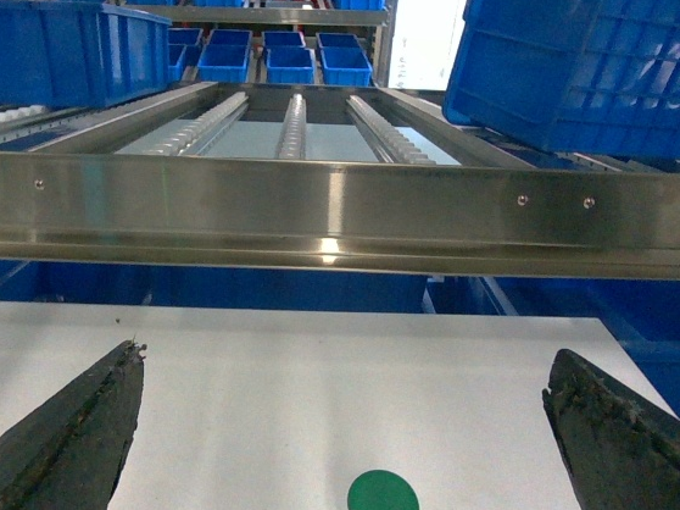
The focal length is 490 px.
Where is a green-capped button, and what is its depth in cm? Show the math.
Pixel: (384, 499)
Edge pixels: (347, 500), (418, 500)
Size in pixels = 418 − 347 = 71 px
Actual size ≈ 3.9 cm
Depth = focal length × actual size / size in pixels = 490 × 3.9 / 71 = 26.9 cm
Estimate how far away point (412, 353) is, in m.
0.473
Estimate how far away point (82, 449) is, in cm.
7.7
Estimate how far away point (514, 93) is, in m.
0.519
